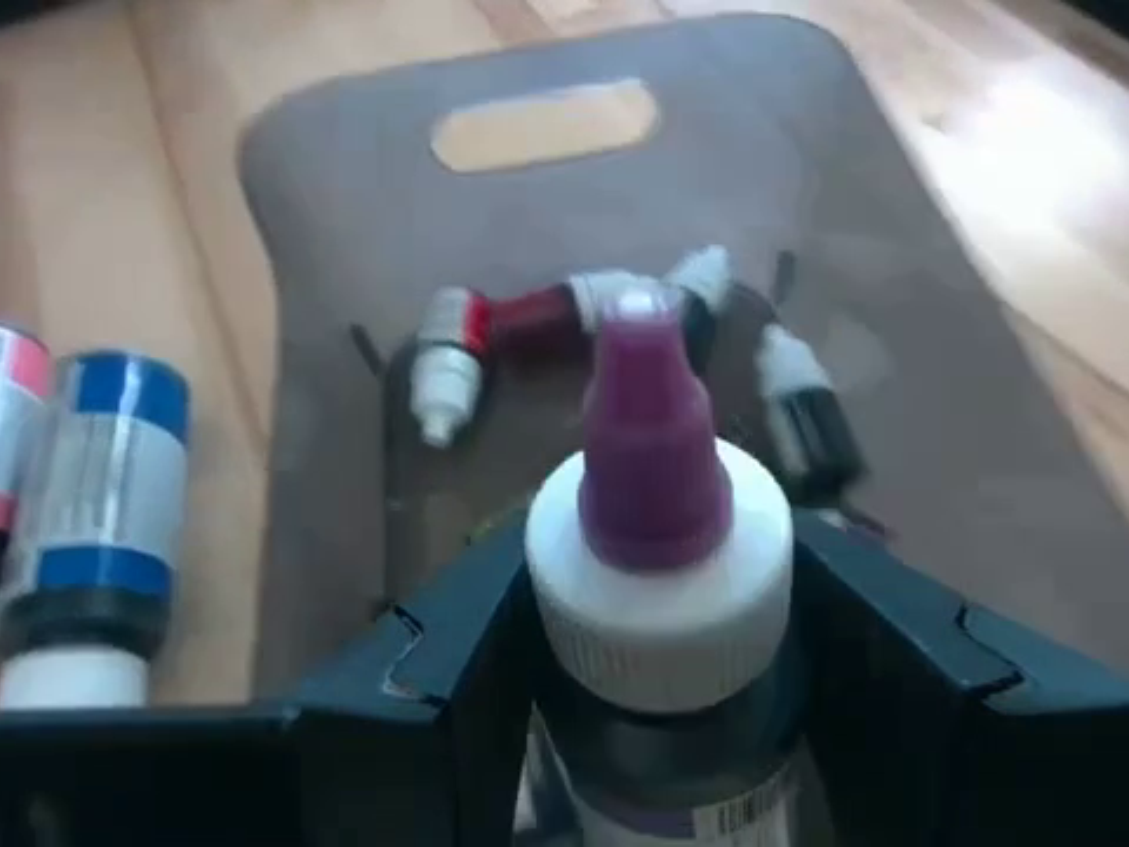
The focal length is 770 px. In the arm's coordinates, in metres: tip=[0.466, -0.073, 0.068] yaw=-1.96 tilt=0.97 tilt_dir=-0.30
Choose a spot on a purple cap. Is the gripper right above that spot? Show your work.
Purple cap: pixel (657, 490)
Going straight down, the gripper lands at: (673, 554)
Error right in the image ≈ 0.000 m
Error up in the image ≈ -0.011 m, ignoring height (the point only appears above the landing spot because of the viewpoint)
Image right, in the arm's axes = (cos(yaw), sin(yaw)) = (cos(-1.96), sin(-1.96)) = (-0.379, -0.925)
Image up, in the arm's axes = (-sin(yaw), cos(yaw)) = (0.925, -0.379)
Move = error right × image right + error up × image up = 0.000 × (-0.379, -0.925) + (-0.011) × (0.925, -0.379) = (-0.010, 0.004) m
Target = tip + move = (0.466, -0.073) + (-0.010, 0.004) = (0.456, -0.069) m
Length of the move = √((-0.010)² + 0.004²) = 0.011 m
Lined up (within 0.02 m)? 0.011 < 0.02, so yes
